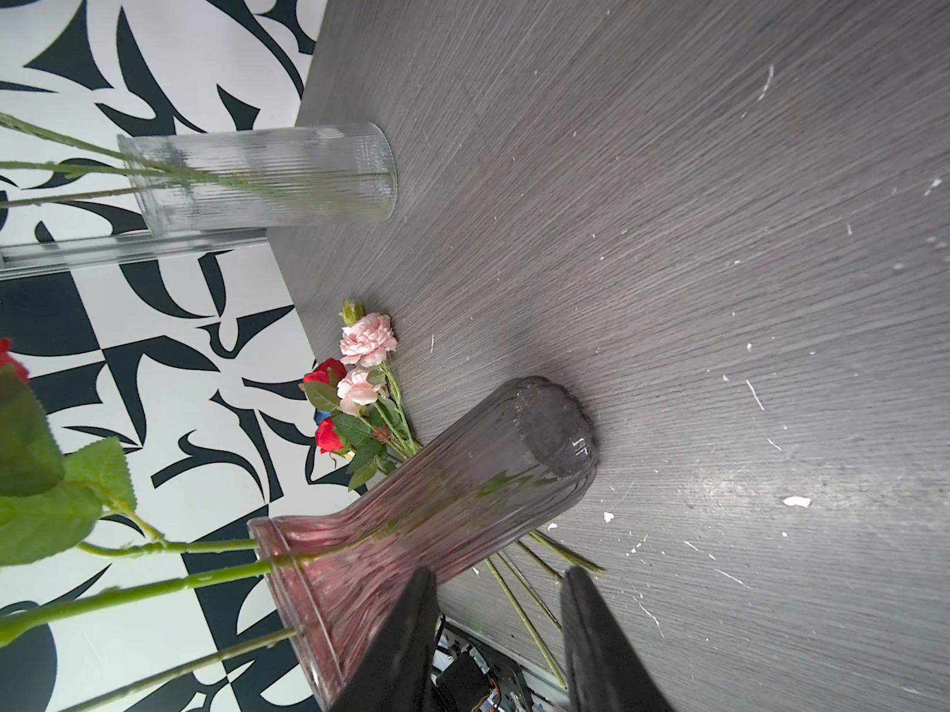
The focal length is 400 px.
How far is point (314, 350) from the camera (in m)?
0.767
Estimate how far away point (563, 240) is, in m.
0.276
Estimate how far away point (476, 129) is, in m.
0.305
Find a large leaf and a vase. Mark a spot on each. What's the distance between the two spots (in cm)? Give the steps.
Large leaf: at (33, 523), depth ≈ 15.8 cm
Vase: at (485, 488), depth ≈ 24.8 cm
Gap in the image plane ≈ 17.5 cm
Depth gap = 24.8 - 15.8 = 9.0 cm
Straight-line distance = √(gap in the image plane² + depth gap²) = √(17.5² + 9.0²) = 19.7 cm
